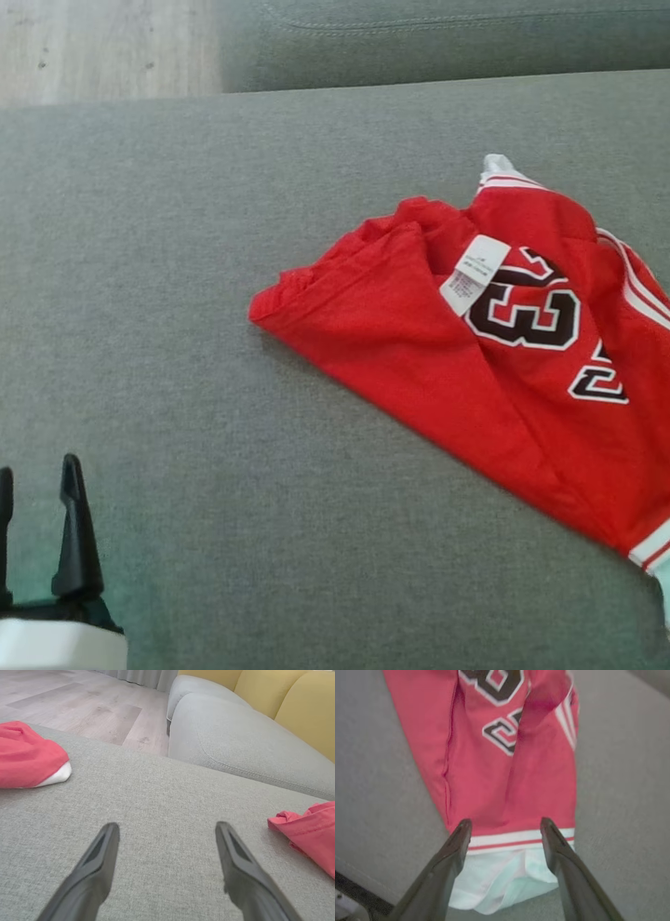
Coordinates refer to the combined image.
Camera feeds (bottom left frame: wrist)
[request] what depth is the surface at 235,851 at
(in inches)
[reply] 3.4 inches
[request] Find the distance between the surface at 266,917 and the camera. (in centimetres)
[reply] 6.4 centimetres
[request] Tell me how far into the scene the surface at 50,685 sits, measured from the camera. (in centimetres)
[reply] 213.6 centimetres
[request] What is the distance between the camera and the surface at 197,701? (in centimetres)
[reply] 122.9 centimetres
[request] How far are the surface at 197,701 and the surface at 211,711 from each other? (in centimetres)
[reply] 23.2 centimetres
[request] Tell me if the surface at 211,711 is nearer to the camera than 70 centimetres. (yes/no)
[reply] no
